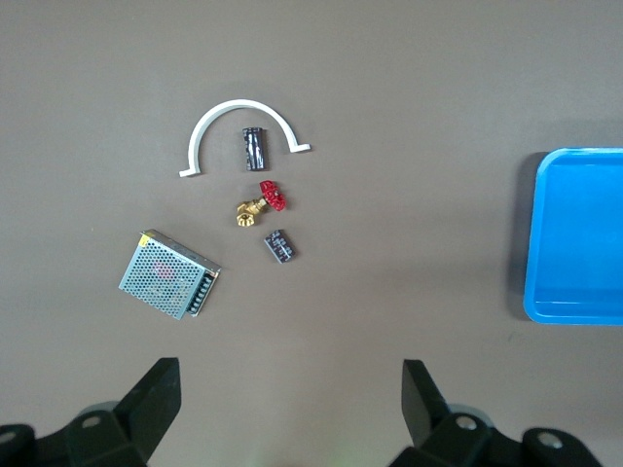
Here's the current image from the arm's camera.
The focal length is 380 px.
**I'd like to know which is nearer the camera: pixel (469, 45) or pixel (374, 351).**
pixel (469, 45)

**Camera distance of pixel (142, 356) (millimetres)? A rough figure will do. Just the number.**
650

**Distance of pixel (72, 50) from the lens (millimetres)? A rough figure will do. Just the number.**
564

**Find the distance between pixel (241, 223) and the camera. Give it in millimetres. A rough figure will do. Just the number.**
567

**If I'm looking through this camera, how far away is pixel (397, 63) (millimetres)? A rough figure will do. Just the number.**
548

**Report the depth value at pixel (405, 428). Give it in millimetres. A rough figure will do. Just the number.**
651

